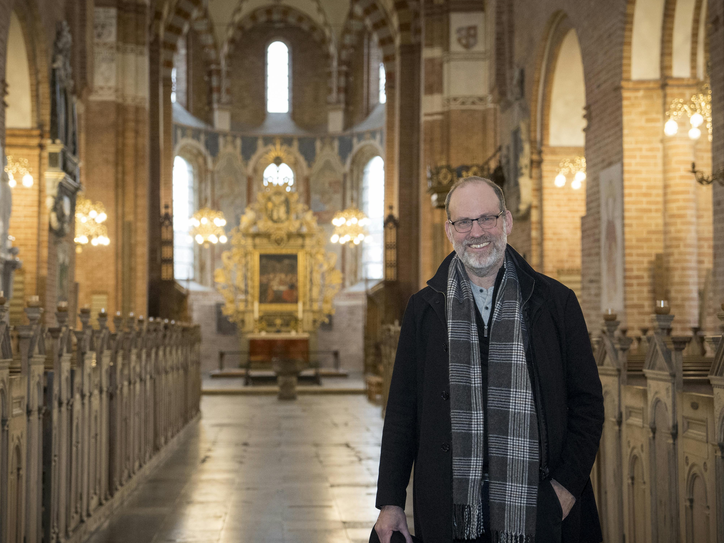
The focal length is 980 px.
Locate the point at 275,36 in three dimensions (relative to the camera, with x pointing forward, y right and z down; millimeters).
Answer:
(32360, -2830, -7741)

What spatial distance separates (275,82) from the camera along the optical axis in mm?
32528

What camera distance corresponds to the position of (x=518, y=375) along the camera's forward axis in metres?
2.64

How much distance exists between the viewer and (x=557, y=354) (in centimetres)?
271

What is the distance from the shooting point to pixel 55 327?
5.86m

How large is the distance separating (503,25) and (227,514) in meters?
12.3

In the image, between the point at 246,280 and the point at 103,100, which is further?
the point at 246,280

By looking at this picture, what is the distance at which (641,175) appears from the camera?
1168 centimetres

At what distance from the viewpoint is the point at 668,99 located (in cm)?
1165

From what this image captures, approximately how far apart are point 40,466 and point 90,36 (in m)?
13.0

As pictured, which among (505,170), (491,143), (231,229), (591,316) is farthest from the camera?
(231,229)

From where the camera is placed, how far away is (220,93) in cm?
3138

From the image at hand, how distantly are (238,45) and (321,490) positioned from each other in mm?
25903

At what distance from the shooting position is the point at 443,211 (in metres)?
20.7

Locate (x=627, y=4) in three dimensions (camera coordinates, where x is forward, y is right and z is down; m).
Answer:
(11.57, 3.15, -3.16)

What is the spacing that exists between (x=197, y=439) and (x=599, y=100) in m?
6.63

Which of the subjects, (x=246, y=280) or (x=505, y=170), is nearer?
(x=505, y=170)

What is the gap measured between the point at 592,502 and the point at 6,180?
10.3 meters

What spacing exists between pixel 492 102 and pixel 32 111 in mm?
8369

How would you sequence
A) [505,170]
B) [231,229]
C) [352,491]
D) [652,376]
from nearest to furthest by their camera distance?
[652,376]
[352,491]
[505,170]
[231,229]

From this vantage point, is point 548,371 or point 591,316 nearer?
point 548,371

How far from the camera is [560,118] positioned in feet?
51.4

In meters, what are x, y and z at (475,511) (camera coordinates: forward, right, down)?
(2.63, 0.30, 0.64)
